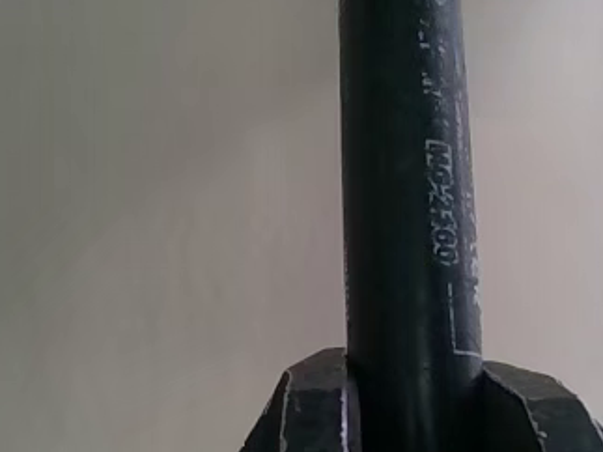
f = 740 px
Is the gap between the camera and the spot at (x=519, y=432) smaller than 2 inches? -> no
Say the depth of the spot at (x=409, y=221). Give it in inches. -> about 3.7 inches
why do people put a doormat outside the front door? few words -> To wipe dirt off shoes
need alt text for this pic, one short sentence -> A dark cylinder with faded white printing stands upright between two black gripper jaws against a plain pale background.
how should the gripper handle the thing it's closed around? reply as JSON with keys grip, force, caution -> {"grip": "close the jaws on opposite sides of the round body", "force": "moderate, just enough to stop it slipping or rolling", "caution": "avoid sliding the jaws along it, since the surface printing is already worn"}
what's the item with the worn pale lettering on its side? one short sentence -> It's a dark, smooth cylinder, possibly a pen or marker, but I can't tell exactly what it is.
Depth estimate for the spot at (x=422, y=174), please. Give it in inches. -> about 3.8 inches
